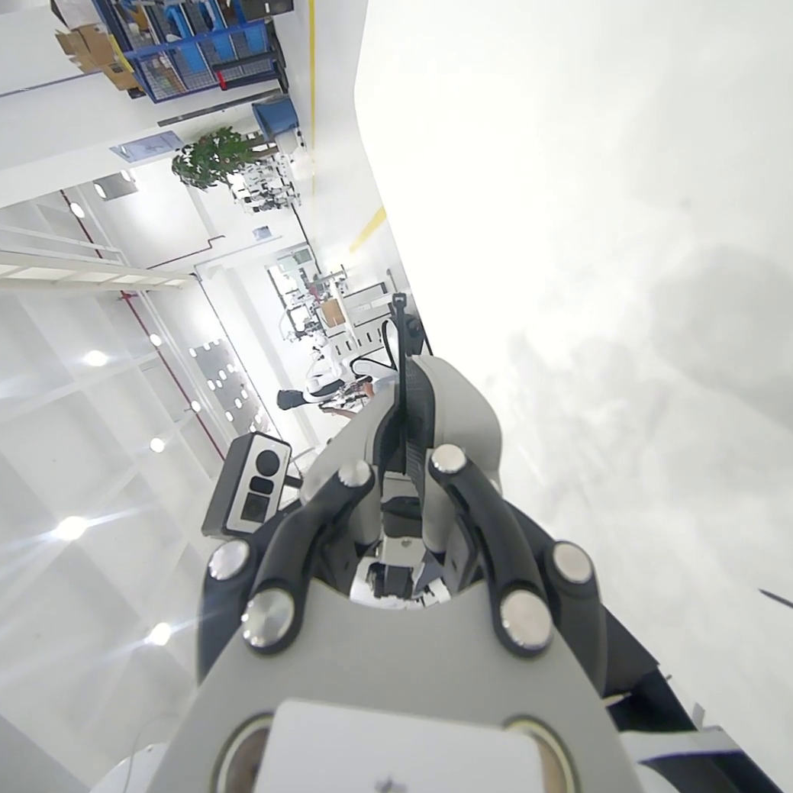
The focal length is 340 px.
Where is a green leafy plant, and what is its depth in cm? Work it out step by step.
Pixel: (206, 163)
Endpoints: (180, 178), (247, 139)
Size in the image = √((247 - 180)² + (178 - 139)²) = 78 px
Real size ≈ 111.7 cm
Distance from the camera = focal length · real size / size in the image = 340 · 111.7 / 78 = 486.9 cm
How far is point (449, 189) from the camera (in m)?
0.300
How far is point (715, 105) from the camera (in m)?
0.112
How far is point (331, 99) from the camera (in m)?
3.009
